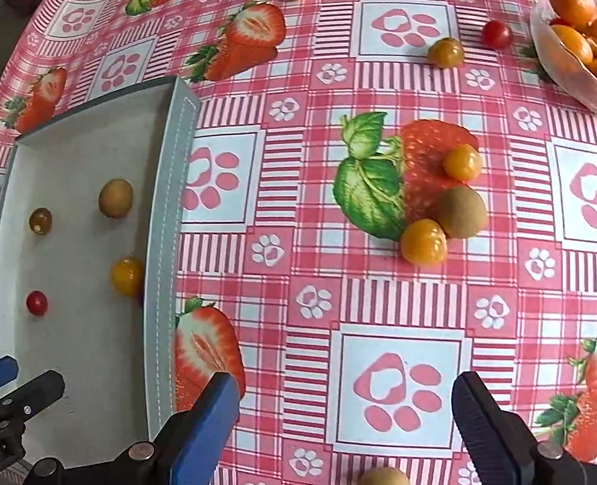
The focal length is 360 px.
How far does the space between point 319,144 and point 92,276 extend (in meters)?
0.19

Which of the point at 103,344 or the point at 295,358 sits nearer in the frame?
the point at 295,358

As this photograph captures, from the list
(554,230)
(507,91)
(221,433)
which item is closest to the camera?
(221,433)

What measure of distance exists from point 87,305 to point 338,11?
0.29 metres

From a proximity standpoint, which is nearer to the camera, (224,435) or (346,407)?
(224,435)

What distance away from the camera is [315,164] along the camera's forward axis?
0.707 ft

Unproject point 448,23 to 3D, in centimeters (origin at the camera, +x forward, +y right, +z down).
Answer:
(21.6, 10.3, -16.8)

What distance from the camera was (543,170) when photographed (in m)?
0.18

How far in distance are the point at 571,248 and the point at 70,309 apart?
349 mm

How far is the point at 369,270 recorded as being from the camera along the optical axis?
194mm

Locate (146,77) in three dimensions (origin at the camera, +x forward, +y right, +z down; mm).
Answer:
(274, -135, -146)

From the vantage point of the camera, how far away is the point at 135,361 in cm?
21.6

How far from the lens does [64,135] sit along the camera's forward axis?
273mm

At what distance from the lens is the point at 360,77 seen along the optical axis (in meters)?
0.22

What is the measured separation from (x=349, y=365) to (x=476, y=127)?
0.528 feet

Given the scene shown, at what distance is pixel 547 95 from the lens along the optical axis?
18.8 centimetres

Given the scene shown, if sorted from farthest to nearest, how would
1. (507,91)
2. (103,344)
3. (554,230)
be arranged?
(103,344) → (507,91) → (554,230)

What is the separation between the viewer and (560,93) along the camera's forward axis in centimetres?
18.6

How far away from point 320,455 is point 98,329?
0.18 metres

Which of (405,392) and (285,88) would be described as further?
(285,88)

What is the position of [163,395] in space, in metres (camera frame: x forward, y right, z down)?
(0.191, -0.083, 0.088)

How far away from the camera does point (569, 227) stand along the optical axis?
169 millimetres

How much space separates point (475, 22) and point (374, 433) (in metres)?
0.29
